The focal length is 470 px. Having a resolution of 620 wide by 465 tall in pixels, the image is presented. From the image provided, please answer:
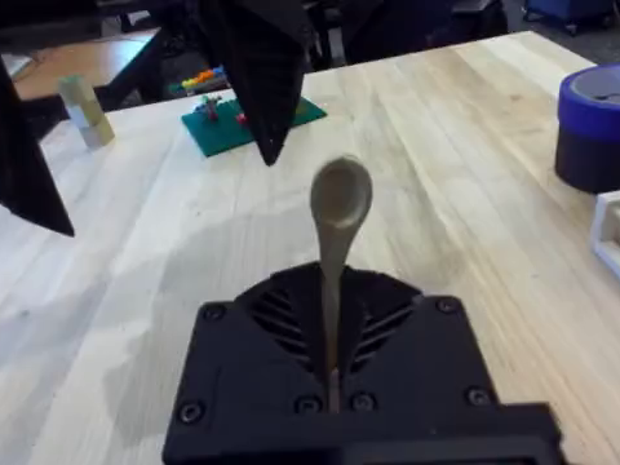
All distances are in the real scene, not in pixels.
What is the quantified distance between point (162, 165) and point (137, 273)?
8.24 inches

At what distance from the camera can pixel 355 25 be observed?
167.4cm

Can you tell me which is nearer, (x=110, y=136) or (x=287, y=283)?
(x=287, y=283)

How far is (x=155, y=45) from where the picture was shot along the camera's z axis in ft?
4.925

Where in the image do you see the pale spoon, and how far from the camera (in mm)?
[339,200], 197 mm

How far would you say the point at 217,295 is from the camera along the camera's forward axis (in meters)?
0.353

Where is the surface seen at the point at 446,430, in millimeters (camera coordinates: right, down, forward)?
(28, 40, 95)

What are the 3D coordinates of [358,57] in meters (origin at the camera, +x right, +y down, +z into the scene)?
(0.181, -0.655, 1.750)

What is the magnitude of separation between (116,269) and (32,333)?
78 mm

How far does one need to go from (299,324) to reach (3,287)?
37.8 cm

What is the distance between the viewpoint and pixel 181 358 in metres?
0.309

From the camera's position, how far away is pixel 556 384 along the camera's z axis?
0.245 meters

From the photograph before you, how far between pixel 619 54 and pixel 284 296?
3.079 metres

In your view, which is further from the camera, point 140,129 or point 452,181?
point 140,129

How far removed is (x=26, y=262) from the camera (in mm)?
447

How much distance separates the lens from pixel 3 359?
13.41 inches

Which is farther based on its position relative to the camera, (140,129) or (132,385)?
(140,129)

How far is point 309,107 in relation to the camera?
62.4cm
